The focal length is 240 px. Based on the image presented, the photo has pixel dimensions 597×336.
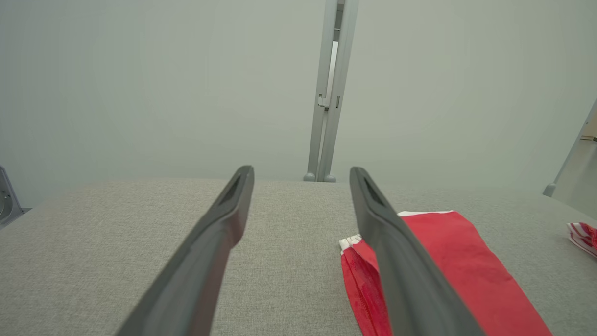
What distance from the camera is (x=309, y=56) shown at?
2.160 feet

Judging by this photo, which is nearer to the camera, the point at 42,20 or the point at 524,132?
the point at 42,20

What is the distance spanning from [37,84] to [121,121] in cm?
23.9

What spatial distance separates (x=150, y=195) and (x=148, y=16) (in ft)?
1.602

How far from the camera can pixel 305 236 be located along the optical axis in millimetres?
328

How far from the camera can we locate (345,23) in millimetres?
626

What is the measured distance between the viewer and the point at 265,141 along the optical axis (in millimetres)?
752

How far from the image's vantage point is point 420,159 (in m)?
0.823

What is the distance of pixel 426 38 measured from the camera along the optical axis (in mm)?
659

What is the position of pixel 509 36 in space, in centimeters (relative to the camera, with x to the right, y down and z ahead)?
(62.2, -38.8, 67.5)

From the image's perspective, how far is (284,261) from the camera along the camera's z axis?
287 millimetres

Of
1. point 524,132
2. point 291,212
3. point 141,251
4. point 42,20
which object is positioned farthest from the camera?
point 524,132

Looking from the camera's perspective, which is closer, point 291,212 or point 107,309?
point 107,309

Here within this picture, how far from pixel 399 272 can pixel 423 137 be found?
32.45 inches

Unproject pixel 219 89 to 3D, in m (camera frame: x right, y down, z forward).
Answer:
(-0.227, -0.225, 0.672)

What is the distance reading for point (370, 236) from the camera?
0.292ft

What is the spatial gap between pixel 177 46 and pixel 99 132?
0.358 meters

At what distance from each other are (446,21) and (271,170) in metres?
0.669

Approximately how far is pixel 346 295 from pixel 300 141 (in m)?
0.555

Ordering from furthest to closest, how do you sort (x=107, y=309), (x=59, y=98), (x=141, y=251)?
(x=59, y=98) → (x=141, y=251) → (x=107, y=309)

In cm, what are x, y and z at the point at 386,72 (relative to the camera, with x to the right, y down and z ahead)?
(25.7, -27.8, 69.0)

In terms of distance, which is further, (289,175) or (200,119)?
(289,175)

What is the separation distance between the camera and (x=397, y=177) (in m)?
0.842
